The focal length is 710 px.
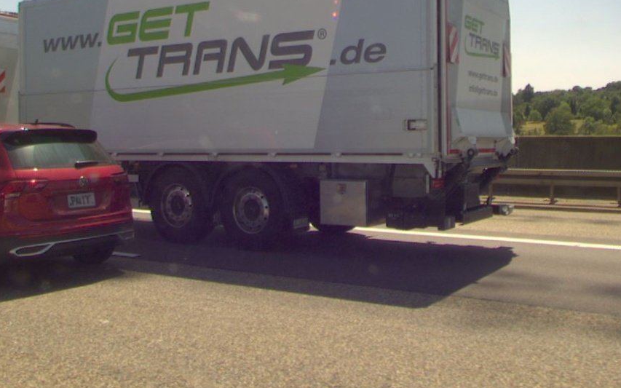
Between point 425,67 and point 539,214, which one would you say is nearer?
point 425,67

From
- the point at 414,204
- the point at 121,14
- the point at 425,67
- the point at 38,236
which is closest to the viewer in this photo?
the point at 38,236

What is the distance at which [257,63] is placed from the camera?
9130 millimetres

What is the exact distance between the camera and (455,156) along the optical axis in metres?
8.31

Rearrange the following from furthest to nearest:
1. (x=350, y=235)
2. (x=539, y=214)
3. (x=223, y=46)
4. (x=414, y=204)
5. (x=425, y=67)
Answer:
(x=539, y=214)
(x=350, y=235)
(x=223, y=46)
(x=414, y=204)
(x=425, y=67)

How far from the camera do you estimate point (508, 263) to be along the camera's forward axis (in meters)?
8.57

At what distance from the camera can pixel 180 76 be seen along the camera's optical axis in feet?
32.8

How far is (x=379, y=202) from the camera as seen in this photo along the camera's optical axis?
29.1ft

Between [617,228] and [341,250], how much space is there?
17.2ft

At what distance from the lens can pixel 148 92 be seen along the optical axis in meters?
10.2

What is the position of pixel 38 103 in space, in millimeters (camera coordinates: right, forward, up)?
(-4417, 11560, 1411)

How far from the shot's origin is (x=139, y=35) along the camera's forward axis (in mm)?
10200

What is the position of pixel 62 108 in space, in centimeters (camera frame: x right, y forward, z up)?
(-390, 1118, 130)

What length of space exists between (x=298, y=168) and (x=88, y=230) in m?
3.12

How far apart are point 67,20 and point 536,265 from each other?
7729 mm

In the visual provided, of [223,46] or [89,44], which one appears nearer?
[223,46]

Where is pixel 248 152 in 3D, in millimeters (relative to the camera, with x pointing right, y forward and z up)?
(-800, 9263, 524)

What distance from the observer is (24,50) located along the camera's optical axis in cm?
1159

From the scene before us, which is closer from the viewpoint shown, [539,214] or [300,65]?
[300,65]

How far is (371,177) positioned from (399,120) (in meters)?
1.17

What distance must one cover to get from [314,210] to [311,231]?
494mm

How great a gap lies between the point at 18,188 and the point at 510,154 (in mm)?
6076

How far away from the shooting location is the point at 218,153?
9547 millimetres
